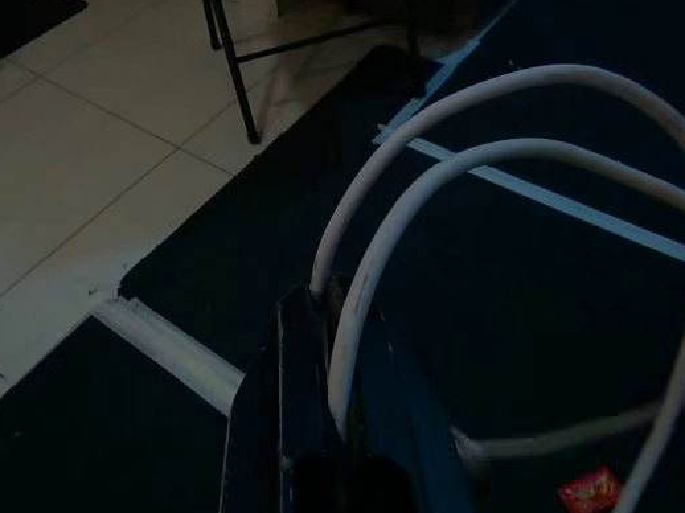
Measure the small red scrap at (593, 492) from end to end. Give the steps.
Physical size ≈ 6.8 cm
Edge pixels: (566, 506), (617, 481)
Apparent size = √((617 - 566)² + (506 - 481)²) = 57 px
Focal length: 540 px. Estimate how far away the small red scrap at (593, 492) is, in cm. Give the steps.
Depth = focal length × physical size / apparent size = 540 × 6.8 / 57 = 64.4 cm
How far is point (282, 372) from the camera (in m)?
0.076
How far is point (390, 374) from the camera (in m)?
0.075
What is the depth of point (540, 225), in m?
0.924
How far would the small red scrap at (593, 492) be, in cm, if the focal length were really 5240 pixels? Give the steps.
Depth = focal length × physical size / apparent size = 5240 × 6.8 / 57 = 625.1 cm
